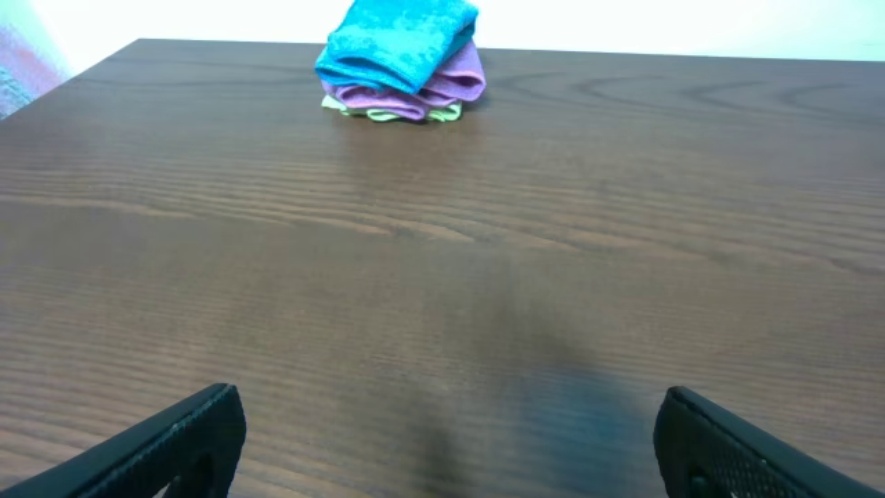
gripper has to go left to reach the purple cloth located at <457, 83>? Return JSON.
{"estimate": false}

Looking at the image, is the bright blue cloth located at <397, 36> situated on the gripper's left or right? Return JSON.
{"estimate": "left"}

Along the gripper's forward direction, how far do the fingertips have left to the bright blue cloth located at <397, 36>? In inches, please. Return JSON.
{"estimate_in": 14.2}

